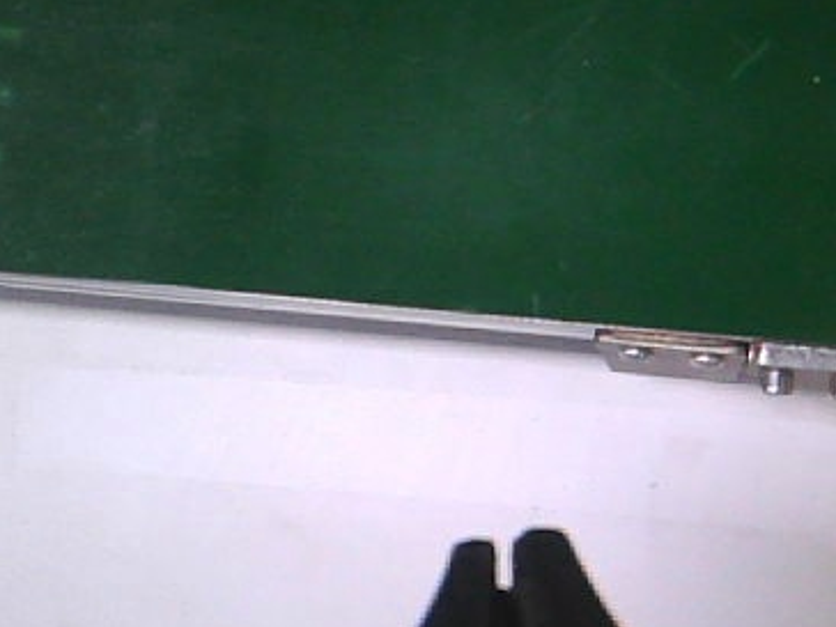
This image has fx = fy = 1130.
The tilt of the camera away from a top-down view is 14 deg.
